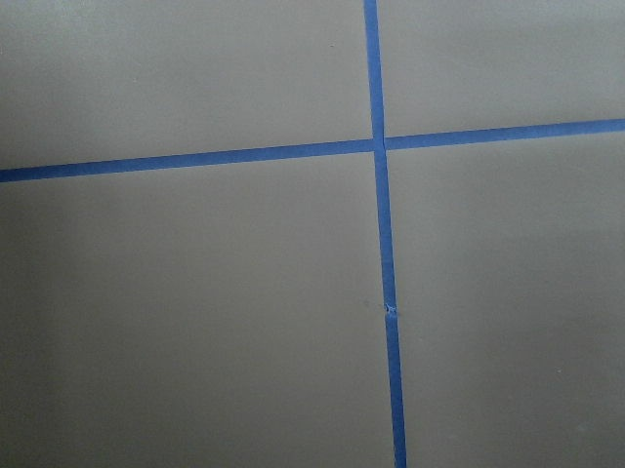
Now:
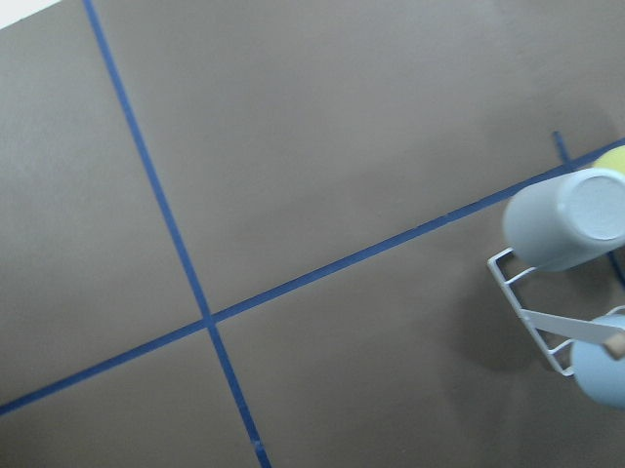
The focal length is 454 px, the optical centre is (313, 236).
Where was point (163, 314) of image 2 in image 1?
[323, 117]
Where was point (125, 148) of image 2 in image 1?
out of view
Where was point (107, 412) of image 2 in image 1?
[216, 217]
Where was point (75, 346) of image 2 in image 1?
[196, 121]
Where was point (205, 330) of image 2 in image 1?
[371, 153]
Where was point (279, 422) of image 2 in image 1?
[425, 293]
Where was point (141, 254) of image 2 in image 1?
[317, 29]
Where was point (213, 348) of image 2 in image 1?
[373, 180]
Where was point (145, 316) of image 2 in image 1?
[298, 112]
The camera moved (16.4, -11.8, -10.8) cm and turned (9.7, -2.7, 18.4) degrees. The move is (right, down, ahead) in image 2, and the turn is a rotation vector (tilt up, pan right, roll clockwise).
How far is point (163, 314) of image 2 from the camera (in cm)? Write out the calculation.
Match in image 1: (323, 117)
Lens distortion: small
With the camera's turn undone = (323, 117) rotated by (-9.7, 2.7, -18.4) degrees = (319, 195)
Parallax in x = 319 − 163 = 156 px
Pixels from centre = 319 − 313 = 6 px
Depth = (focal length × move right − pixels from centre × move ahead) ÷ parallax = (454 × 16.4 − 6 × (-10.8)) ÷ 156 = (7445.6 − (-64.8)) ÷ 156 = 7510.4 ÷ 156 = 48.1 cm
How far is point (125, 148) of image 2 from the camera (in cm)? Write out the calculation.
Match in image 1: out of view, so can't triangulate
Estimated depth ≈ 49.9 cm
